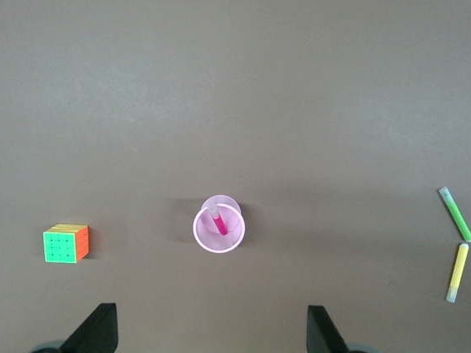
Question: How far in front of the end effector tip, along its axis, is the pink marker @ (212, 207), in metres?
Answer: 0.434 m.

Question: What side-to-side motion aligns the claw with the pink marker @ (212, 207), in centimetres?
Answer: Left: 2.8 cm.

